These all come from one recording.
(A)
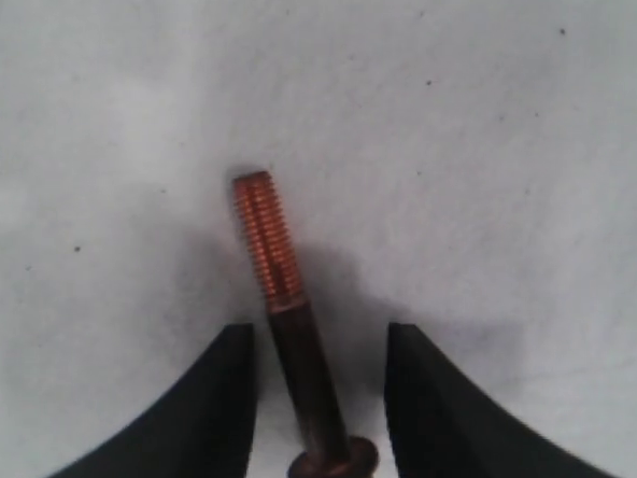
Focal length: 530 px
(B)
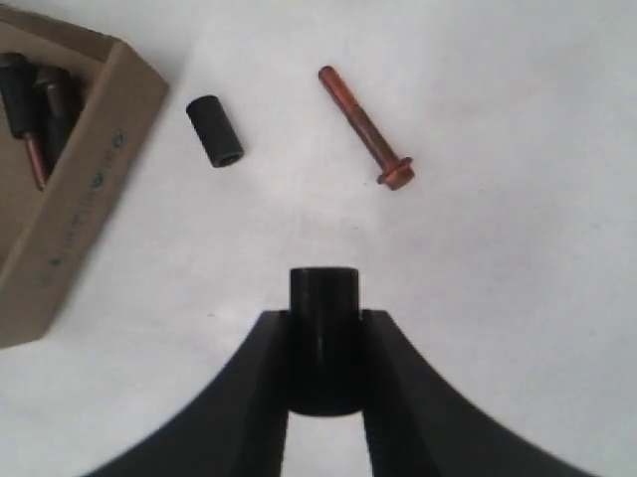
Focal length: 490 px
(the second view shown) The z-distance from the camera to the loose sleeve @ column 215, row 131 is 26.2 centimeters.
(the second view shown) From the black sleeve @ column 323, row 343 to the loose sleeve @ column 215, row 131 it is 18.0 centimeters.
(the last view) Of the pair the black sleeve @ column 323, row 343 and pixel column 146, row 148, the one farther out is pixel column 146, row 148.
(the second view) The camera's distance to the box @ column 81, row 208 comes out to 24.9 centimeters.
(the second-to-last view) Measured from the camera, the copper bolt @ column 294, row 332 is 12.3 centimeters away.
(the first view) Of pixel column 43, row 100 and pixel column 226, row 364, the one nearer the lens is pixel column 226, row 364.
